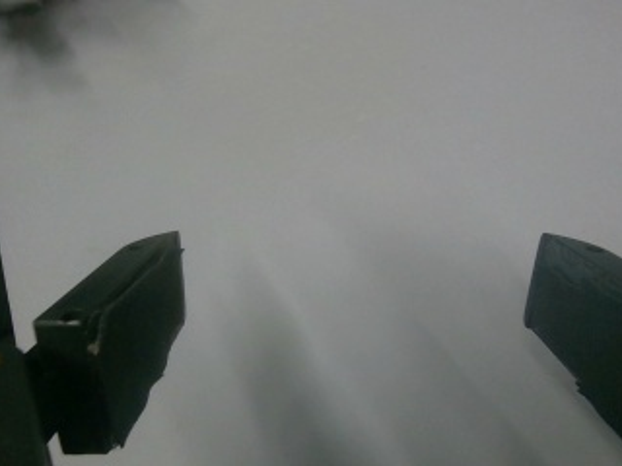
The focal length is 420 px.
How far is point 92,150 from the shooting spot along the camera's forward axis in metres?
0.221

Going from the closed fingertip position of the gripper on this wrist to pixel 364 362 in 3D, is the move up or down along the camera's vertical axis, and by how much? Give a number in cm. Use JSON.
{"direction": "down", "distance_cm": 3.2}

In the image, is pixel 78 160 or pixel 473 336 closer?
pixel 473 336

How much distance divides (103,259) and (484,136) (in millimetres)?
169

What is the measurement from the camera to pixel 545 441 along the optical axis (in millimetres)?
110

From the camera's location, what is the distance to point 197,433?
0.125 metres

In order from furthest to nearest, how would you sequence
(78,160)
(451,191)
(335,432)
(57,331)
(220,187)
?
(78,160)
(220,187)
(451,191)
(335,432)
(57,331)

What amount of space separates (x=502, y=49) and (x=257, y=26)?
15.0 cm

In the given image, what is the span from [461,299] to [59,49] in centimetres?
31.6

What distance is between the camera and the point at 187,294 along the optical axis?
157mm

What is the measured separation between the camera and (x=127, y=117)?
23.4 cm

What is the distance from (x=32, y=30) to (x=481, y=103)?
332 mm

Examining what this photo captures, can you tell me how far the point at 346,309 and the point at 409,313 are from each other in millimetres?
20

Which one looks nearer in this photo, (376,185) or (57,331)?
(57,331)

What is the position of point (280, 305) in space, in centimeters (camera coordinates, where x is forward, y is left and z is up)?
(14.7, 1.0, -2.5)

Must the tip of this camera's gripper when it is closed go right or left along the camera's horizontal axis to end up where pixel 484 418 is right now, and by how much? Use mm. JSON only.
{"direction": "right", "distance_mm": 39}

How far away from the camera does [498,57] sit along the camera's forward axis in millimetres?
214

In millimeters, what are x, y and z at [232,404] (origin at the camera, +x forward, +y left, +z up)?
(129, 24, -53)

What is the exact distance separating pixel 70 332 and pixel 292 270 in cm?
10.0

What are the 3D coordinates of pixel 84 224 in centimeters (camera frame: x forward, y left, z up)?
(18.8, 10.1, 0.4)

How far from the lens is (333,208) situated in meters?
0.171

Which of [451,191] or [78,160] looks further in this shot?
[78,160]

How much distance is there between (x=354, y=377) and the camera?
128 mm

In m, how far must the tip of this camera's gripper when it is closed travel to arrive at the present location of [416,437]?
0.052

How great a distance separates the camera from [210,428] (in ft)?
0.412

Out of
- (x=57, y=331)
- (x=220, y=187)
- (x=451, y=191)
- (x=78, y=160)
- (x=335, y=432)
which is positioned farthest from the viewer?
(x=78, y=160)

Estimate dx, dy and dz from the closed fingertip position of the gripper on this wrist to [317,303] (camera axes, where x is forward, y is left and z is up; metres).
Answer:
(0.033, 0.007, -0.016)
